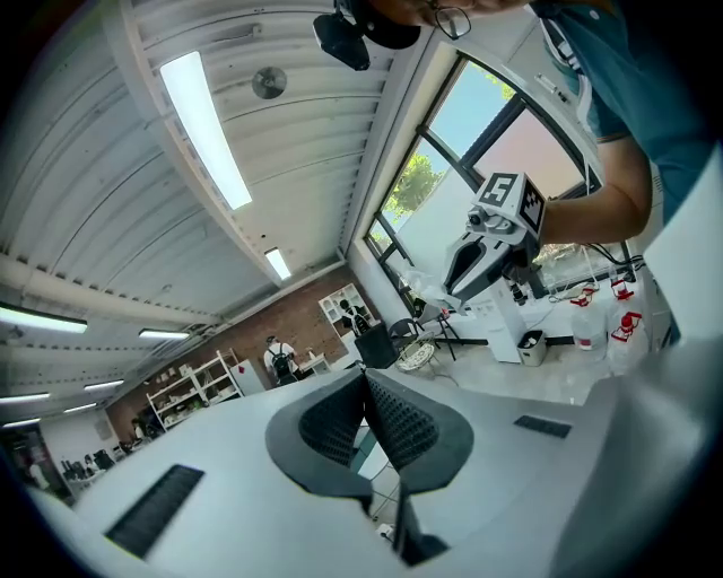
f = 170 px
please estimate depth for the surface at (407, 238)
3393 millimetres.
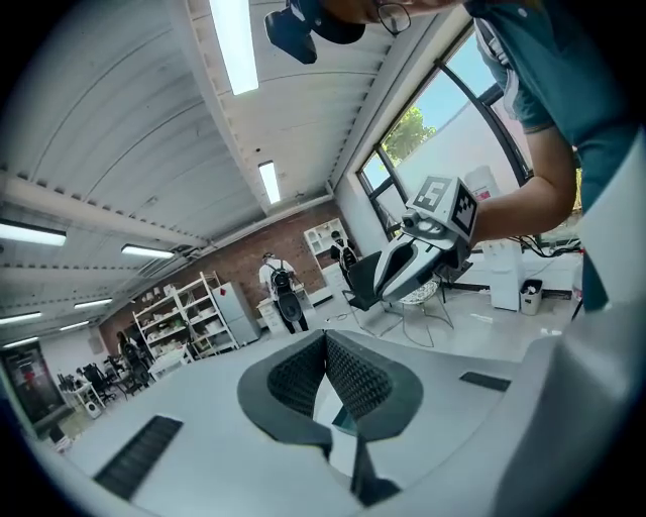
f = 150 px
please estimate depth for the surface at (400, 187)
2838 millimetres.
